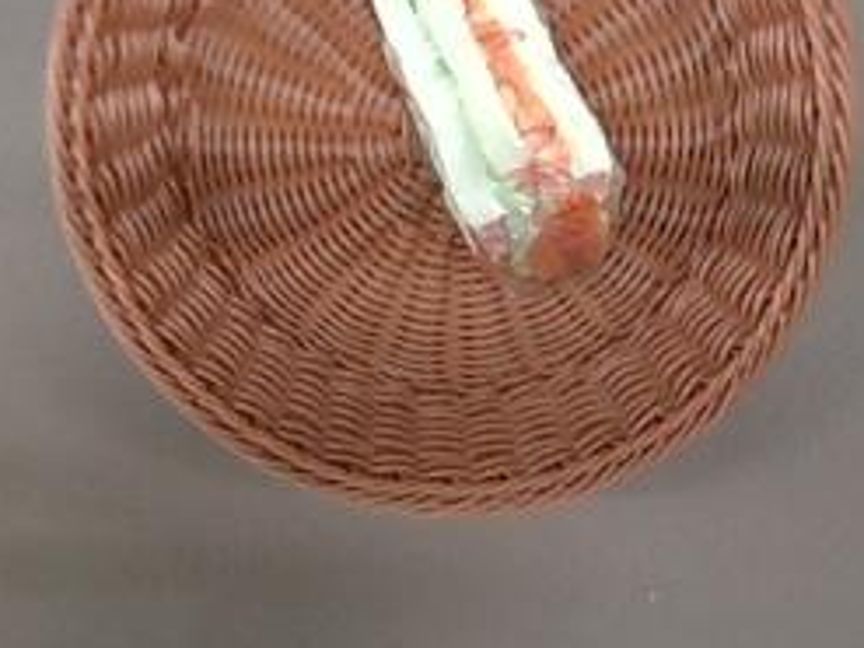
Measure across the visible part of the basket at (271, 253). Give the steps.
True size ~ 28.8 cm
Edges: (50, 106), (851, 106)
Apparent size = 851 - 50 = 801 px
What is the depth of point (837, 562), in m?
0.607
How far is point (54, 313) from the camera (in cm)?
58.4
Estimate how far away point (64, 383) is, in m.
0.595
